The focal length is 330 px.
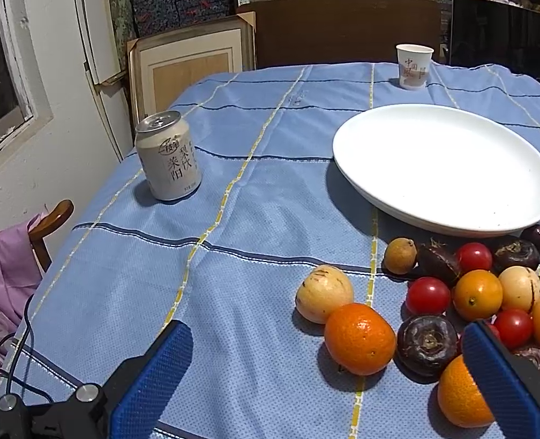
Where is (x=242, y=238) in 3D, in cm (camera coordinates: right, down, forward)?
(-2.6, 1.7, 30.7)

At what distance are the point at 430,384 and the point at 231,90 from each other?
2.069 ft

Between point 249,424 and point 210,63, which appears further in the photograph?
point 210,63

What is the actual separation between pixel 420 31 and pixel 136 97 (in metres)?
1.365

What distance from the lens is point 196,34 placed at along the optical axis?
1.325 meters

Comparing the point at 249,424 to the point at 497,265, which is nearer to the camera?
the point at 249,424

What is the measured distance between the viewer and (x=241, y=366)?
207 millimetres

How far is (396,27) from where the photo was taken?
3.879ft

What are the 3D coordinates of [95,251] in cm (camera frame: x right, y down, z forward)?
(-19.2, 3.2, 32.2)

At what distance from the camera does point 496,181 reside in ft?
1.010

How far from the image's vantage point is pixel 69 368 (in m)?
0.215

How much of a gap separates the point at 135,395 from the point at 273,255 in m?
0.217

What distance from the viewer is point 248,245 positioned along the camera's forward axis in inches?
11.76

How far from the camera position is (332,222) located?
30.7 cm

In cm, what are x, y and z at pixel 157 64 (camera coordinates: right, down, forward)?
(-56.4, -73.8, 140.1)

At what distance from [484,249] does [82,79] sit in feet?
5.187

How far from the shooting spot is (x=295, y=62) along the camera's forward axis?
1361mm

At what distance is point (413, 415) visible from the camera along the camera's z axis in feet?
0.529

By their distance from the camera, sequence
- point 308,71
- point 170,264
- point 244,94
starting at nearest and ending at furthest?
point 170,264, point 244,94, point 308,71

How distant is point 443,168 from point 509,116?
275 millimetres

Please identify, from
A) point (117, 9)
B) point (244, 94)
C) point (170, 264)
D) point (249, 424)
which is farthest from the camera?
point (117, 9)

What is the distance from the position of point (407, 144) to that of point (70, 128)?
137.8 centimetres

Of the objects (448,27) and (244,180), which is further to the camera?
(448,27)
